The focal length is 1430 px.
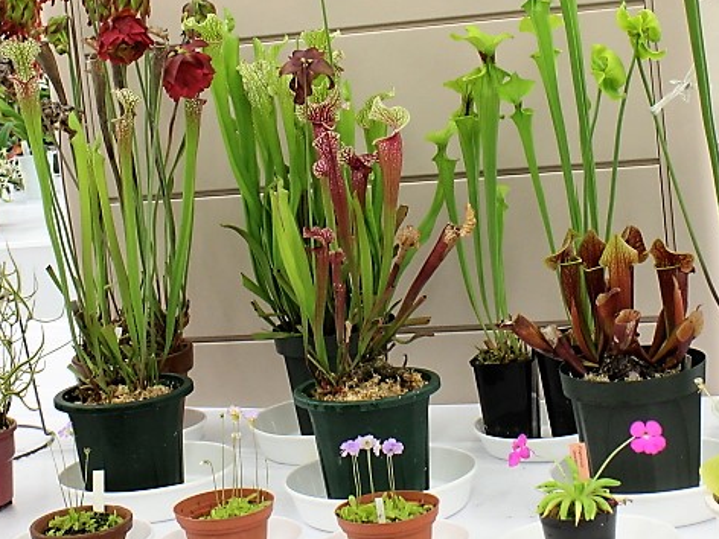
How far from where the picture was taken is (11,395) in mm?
1678

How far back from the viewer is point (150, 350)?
5.59 feet

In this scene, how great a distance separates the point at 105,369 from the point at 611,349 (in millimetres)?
588

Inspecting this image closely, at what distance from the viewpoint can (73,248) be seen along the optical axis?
173cm

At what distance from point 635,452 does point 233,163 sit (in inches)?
23.2

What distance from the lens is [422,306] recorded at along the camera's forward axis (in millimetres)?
1910

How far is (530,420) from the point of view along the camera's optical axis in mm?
1724

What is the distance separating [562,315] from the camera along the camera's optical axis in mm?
1864

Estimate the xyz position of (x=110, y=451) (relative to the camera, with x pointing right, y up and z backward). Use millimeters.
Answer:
(-281, -204, -1633)

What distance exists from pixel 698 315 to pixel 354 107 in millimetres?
556

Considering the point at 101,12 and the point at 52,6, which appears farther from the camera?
the point at 52,6

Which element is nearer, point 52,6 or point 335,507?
point 335,507

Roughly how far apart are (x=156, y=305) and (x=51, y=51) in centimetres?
34

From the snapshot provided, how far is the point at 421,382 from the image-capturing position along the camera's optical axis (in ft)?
5.18

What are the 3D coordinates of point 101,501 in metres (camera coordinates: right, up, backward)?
(-0.27, -0.24, -1.50)

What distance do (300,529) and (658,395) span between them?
0.38m

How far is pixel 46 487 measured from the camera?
176cm

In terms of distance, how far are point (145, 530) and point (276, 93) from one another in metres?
0.50

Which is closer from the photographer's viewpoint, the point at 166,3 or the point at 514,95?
the point at 514,95

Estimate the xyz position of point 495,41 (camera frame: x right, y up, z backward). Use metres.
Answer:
(0.15, 0.25, -1.55)

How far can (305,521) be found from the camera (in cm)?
155
